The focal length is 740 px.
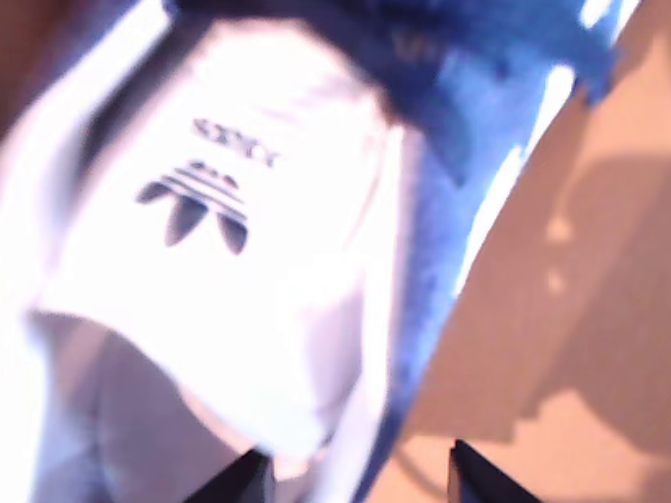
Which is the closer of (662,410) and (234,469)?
(234,469)

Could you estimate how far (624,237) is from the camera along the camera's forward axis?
178 mm

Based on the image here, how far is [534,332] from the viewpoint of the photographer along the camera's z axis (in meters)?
0.19

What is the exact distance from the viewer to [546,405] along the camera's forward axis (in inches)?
7.42

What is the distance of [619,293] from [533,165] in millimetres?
38

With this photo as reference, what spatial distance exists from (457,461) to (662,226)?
0.09 m

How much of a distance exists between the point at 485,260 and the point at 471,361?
0.03 meters

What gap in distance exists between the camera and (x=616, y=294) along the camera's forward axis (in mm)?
180

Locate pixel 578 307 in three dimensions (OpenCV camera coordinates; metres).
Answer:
(0.060, 0.014, 0.182)

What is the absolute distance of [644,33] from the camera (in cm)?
17.1

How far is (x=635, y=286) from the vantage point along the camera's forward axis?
17.9cm

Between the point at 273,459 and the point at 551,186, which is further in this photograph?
the point at 551,186

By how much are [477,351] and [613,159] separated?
5.7 cm

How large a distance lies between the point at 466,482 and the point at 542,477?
91 millimetres

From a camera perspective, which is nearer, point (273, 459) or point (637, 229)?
point (273, 459)

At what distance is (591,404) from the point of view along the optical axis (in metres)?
0.19

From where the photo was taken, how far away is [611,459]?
0.19 m

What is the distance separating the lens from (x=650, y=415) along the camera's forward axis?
183 millimetres

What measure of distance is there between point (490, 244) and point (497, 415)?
0.149 ft

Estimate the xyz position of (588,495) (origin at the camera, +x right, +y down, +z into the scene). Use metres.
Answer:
(0.066, 0.064, 0.190)

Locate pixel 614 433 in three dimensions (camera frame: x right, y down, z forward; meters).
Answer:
(0.071, 0.047, 0.187)
